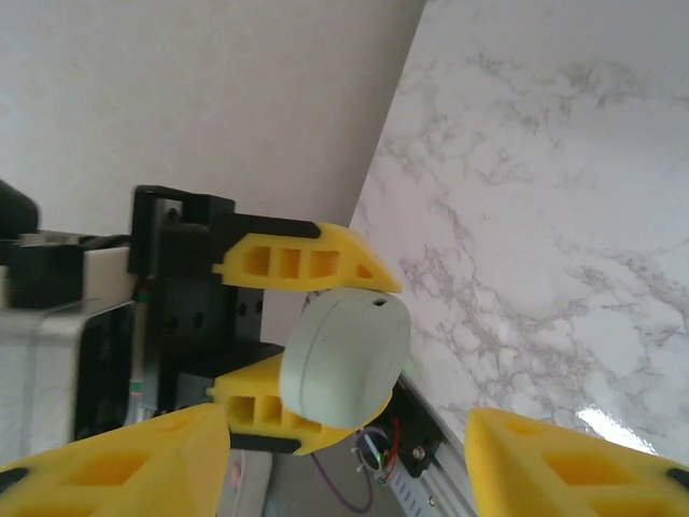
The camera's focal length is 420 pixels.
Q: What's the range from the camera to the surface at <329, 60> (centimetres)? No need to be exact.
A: around 65 cm
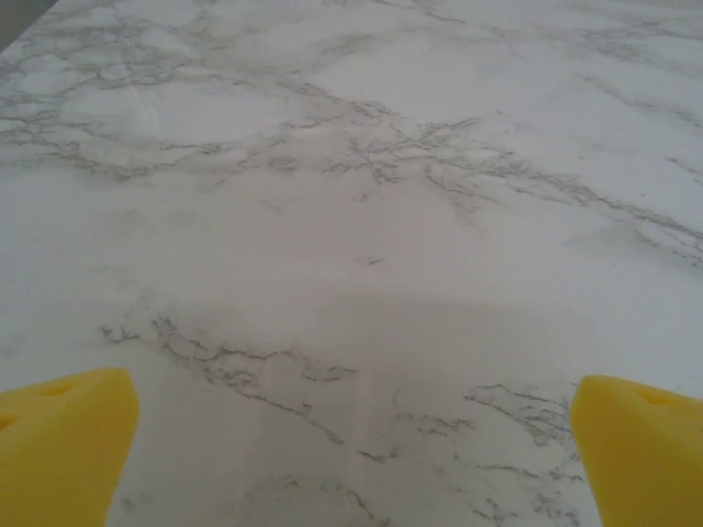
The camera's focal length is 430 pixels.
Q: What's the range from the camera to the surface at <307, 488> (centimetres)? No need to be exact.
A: around 14 cm
